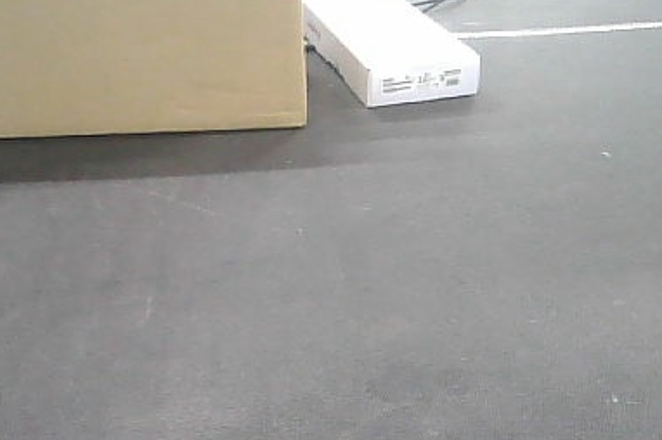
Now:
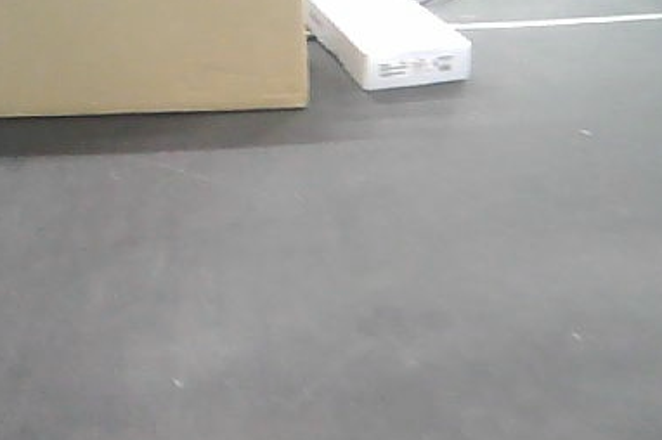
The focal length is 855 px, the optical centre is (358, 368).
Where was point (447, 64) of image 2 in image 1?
[455, 79]
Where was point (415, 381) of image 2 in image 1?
out of view
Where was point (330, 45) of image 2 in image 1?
[329, 57]
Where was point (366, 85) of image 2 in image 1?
[369, 102]
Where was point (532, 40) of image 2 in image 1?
[544, 50]
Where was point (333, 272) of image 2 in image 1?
[340, 321]
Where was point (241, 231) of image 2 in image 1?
[238, 271]
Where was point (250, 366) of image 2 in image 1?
[249, 439]
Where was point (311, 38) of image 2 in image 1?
[309, 49]
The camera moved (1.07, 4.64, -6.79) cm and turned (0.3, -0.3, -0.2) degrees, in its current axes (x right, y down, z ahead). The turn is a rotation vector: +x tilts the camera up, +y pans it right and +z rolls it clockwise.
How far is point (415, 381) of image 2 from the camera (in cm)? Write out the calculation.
Match in image 1: out of view, so can't triangulate
Estimated depth ≈ 56.6 cm
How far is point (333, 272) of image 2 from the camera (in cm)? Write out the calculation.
Match in image 1: (340, 321)
Lens distortion: small
Corrected for the turn = (340, 321) rotated by (-0.3, 0.3, 0.2) degrees = (345, 325)
Shift in y = 325 − 272 = 53 px
Pixels from centre = 325 − 368 = -43 px
Depth = (focal length × move down − pixels from centre × move ahead) / shift = (855 × 4.64 − (-43) × (-6.79)) / 53 = (3967.2 − 291.97) / 53 = 3675.23 / 53 = 69.3 cm
